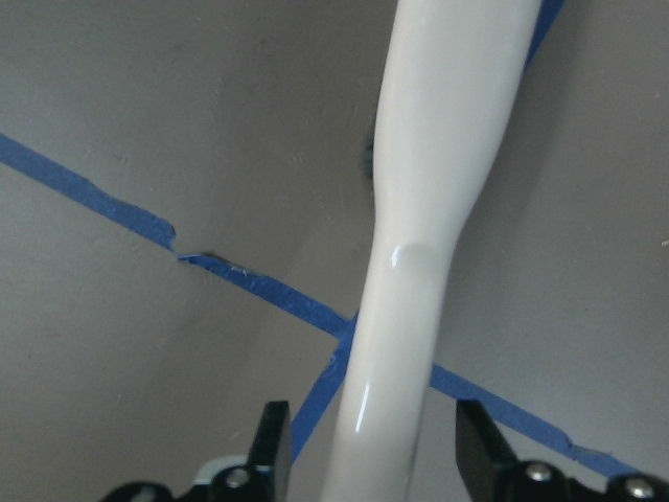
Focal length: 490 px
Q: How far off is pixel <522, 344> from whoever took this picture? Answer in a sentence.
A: The distance from the camera to pixel <522, 344> comes out to 8.1 inches.
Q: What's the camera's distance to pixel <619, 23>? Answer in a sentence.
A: The camera is separated from pixel <619, 23> by 7.1 inches.
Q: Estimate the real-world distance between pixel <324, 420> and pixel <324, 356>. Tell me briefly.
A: Straight-line distance, pixel <324, 420> to pixel <324, 356>: 1.2 inches.
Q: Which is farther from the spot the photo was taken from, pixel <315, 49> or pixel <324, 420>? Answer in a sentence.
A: Comparing how far pixel <315, 49> and pixel <324, 420> are from the camera, the farther is pixel <324, 420>.
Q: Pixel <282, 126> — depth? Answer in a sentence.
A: Along the camera's viewing axis, pixel <282, 126> is 7.3 inches out.
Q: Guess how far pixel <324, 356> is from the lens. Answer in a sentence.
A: The camera sees pixel <324, 356> at a depth of 8.0 inches.
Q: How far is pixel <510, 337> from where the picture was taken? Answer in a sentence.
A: Looking through the camera, pixel <510, 337> is about 8.0 inches away.
